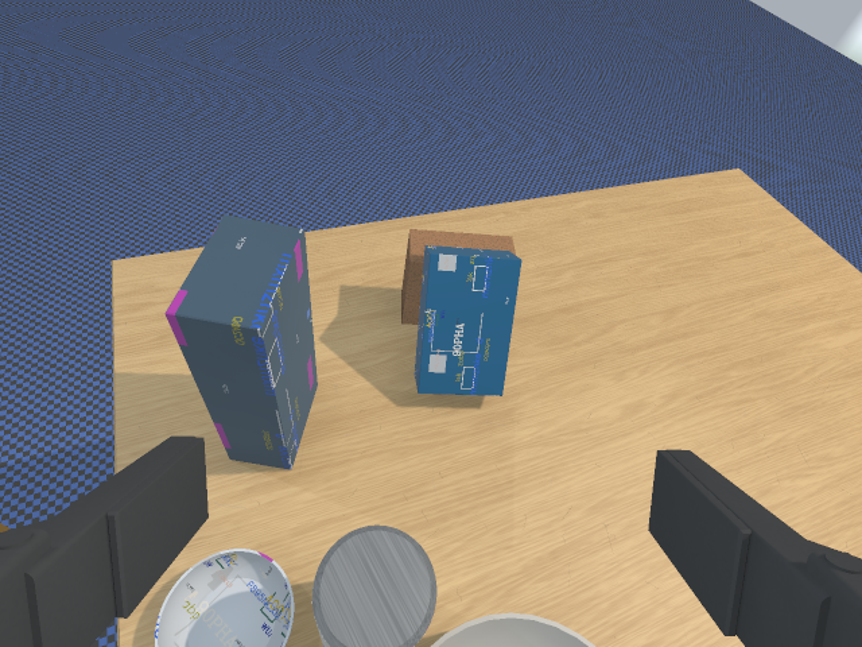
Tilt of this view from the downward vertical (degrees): 39
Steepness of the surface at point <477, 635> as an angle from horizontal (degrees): 54
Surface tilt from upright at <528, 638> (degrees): 41
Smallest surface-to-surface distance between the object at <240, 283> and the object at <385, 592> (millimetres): 97
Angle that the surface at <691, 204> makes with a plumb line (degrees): 90
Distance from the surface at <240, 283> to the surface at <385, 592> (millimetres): 186
